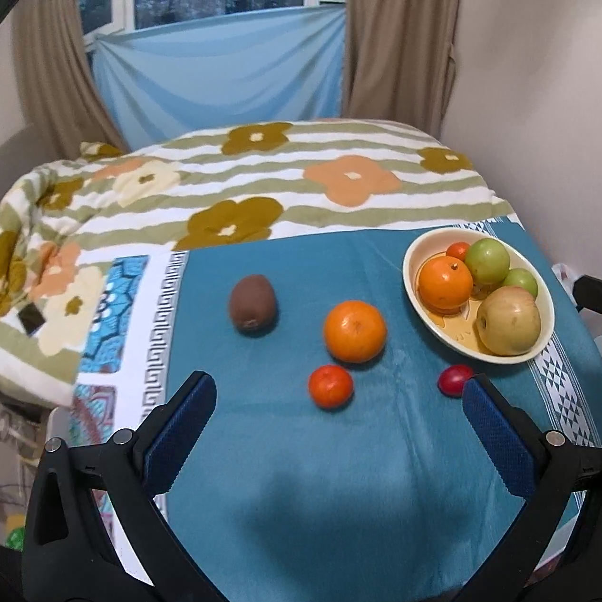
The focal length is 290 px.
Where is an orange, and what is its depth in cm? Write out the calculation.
Pixel: (354, 327)
Edge pixels: (323, 331), (386, 331)
Size in pixels = 386 - 323 = 63 px
True size ≈ 5.6 cm
Depth = focal length * true size / size in pixels = 290 * 5.6 / 63 = 25.8 cm
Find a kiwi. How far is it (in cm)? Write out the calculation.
Pixel: (253, 299)
Edge pixels: (228, 308), (275, 298)
Size in pixels = sqrt((275 - 228)^2 + (308 - 298)^2) = 48 px
True size ≈ 4.8 cm
Depth = focal length * true size / size in pixels = 290 * 4.8 / 48 = 29.0 cm
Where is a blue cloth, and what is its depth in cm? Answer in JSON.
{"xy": [166, 82], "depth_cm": 96.7}
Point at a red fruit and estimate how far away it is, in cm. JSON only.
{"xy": [451, 381], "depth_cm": 24.5}
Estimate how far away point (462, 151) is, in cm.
117.6
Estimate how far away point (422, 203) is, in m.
0.78
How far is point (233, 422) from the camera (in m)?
0.23
